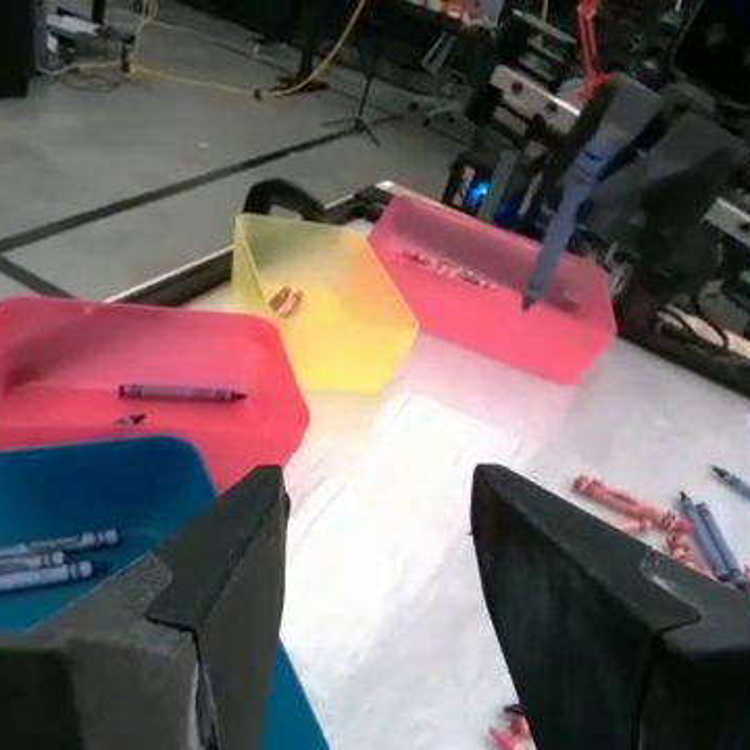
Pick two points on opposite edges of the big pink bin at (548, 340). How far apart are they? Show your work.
Physical size: about 23.8 cm
Edges: (374, 247), (612, 336)
Size in pixels = sqrt((612 - 374)^2 + (336 - 247)^2) = 254 px
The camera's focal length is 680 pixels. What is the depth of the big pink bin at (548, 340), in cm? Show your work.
Depth = focal length * physical size / size in pixels = 680 * 23.8 / 254 = 63.7 cm
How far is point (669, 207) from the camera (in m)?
0.291
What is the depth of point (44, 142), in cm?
244.6
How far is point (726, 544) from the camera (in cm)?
52.2
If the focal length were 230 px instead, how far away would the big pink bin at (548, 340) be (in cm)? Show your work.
Depth = focal length * physical size / size in pixels = 230 * 23.8 / 254 = 21.6 cm
